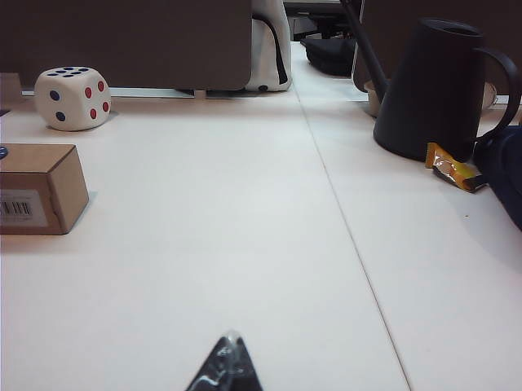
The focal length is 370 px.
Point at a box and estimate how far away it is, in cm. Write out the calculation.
Position in the image: (44, 197)
Endpoints: (44, 144), (44, 234)
Span in pixels = 234 - 144 = 90 px
Real span ≈ 8.9 cm
Depth = focal length × real span / span in pixels = 370 × 8.9 / 90 = 36.6 cm
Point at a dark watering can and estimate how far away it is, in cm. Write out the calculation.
Position in the image: (430, 101)
Endpoints: (408, 157), (436, 18)
Span in pixels = √((436 - 408)² + (157 - 18)²) = 142 px
Real span ≈ 18.7 cm
Depth = focal length × real span / span in pixels = 370 × 18.7 / 142 = 48.7 cm
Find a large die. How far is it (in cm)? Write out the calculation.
Position in the image: (71, 94)
Endpoints: (72, 67), (72, 130)
Span in pixels = 130 - 67 = 63 px
Real span ≈ 10.1 cm
Depth = focal length × real span / span in pixels = 370 × 10.1 / 63 = 59.3 cm
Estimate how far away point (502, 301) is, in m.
0.300
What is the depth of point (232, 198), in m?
0.423
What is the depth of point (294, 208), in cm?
40.8
